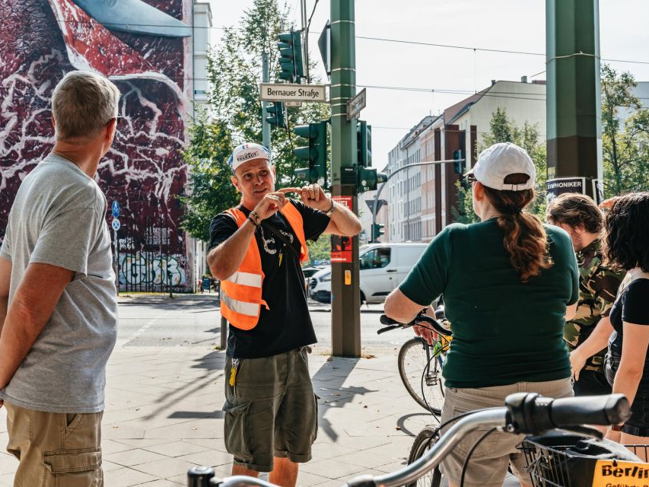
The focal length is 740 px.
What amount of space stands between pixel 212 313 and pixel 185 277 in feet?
55.1

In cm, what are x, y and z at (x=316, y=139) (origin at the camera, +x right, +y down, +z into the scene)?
(-11, -149, 1063)

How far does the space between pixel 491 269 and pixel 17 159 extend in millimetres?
38736

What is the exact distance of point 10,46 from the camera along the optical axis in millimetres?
37524

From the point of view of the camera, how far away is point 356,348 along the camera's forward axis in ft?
34.6

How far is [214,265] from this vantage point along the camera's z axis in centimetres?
344

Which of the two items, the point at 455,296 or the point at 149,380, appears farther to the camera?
the point at 149,380

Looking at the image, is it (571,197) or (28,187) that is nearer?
(28,187)

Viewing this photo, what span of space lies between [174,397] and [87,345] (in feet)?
18.4

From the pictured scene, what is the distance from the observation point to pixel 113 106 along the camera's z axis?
8.38 feet

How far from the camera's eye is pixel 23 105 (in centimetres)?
3749

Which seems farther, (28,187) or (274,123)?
(274,123)

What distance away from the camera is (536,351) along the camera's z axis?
2.60 meters

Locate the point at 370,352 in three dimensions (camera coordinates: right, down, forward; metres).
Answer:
(0.70, 1.69, 11.42)

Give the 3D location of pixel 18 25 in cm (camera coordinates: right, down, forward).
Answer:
(-1547, -1103, 3761)

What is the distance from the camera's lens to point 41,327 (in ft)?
7.54

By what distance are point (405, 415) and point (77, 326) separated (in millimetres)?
4933

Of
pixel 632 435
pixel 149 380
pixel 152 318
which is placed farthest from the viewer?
pixel 152 318

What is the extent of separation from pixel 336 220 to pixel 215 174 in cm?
2206

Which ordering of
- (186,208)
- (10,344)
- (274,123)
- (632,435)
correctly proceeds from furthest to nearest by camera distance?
1. (186,208)
2. (274,123)
3. (632,435)
4. (10,344)

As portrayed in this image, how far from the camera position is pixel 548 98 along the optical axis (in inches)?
221

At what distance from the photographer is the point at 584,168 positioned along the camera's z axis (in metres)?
5.47

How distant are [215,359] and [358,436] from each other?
4992 mm
